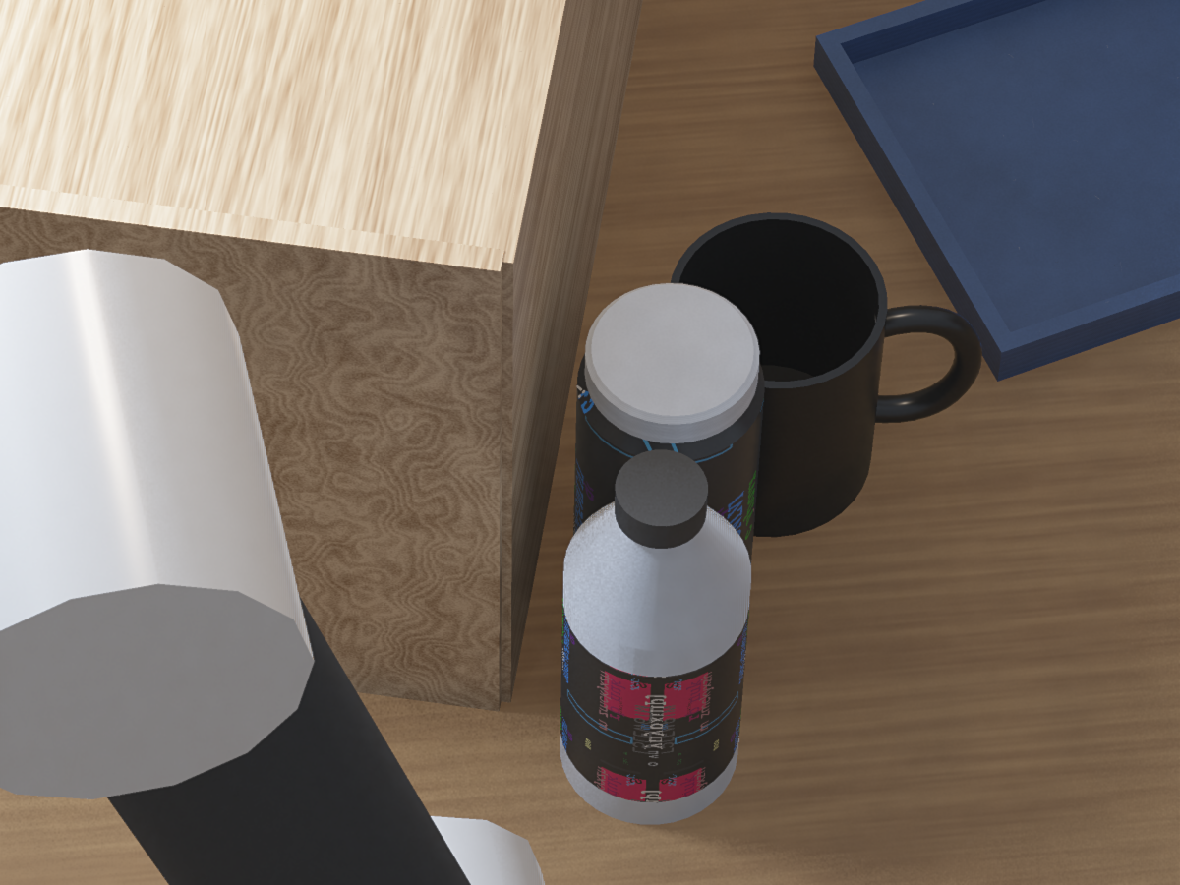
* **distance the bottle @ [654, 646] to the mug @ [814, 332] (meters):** 0.21
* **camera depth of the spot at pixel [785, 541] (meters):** 1.79
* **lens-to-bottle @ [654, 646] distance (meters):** 1.63
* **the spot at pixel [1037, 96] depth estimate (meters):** 1.90
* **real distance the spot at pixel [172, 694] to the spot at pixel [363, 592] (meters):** 0.45
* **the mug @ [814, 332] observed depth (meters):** 1.80
